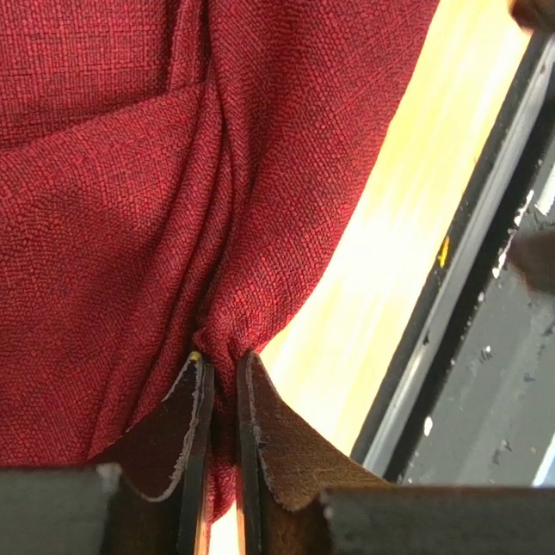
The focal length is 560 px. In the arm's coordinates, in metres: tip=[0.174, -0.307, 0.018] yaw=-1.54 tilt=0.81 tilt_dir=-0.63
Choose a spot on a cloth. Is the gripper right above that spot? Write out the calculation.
Cloth: pixel (15, 179)
Spot straight below the gripper: (211, 360)
Gap right in the picture: about -0.048 m
Gap up in the picture: about 0.051 m
Picture right, in the arm's axes = (cos(yaw), sin(yaw)) = (cos(-1.54), sin(-1.54)) = (0.031, -1.000)
Picture up, in the arm's axes = (-sin(yaw), cos(yaw)) = (1.000, 0.031)
Move = gap right * picture right + gap up * picture up = -0.048 * (0.031, -1.000) + 0.051 * (1.000, 0.031) = (0.050, 0.050) m
New position = tip + move = (0.174, -0.307) + (0.050, 0.050) = (0.224, -0.257) m
Length of the move = sqrt(0.050^2 + 0.050^2) = 0.071 m
Lined up (within 0.02 m)? 0.071 >= 0.02, so no
